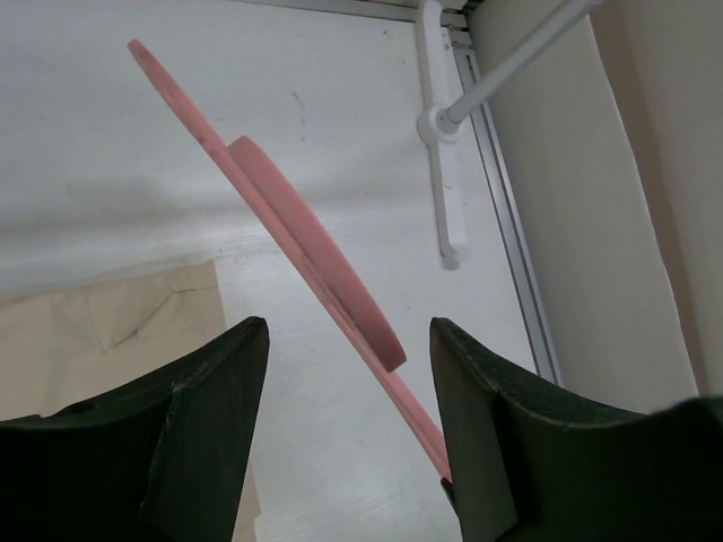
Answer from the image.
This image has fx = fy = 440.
[INFO] the metal strip near (x=514, y=237) depth (from camera): 64.9 cm
[INFO] the surface at (x=263, y=341) to the surface at (x=554, y=208) dist: 59.7 cm
[INFO] depth at the surface at (x=565, y=324): 65.3 cm
